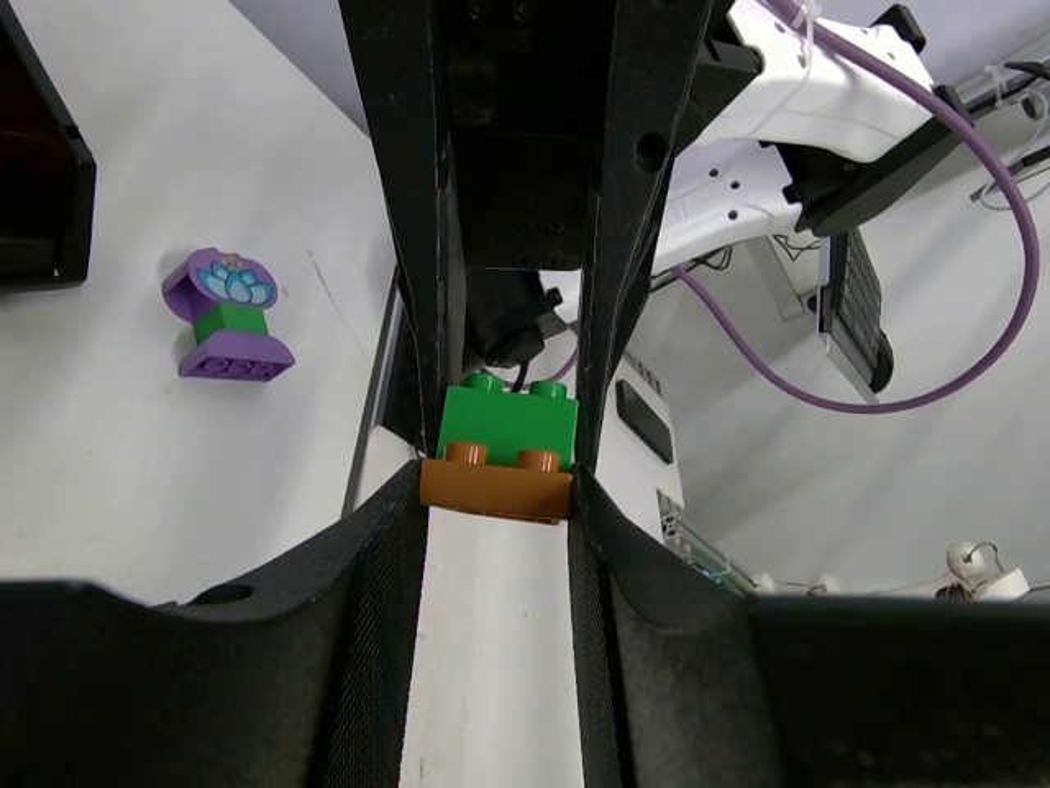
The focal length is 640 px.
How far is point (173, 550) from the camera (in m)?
0.345
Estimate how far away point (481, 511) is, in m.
0.132
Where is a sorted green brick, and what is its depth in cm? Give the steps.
Position in the image: (509, 422)
Endpoints: (443, 413), (574, 429)
Size in pixels = sqrt((574 - 443)^2 + (429 - 413)^2) = 132 px
Physical size ≈ 3.0 cm
Distance = focal length * physical size / size in pixels = 640 * 3.0 / 132 = 14.5 cm
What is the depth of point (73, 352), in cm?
34.3
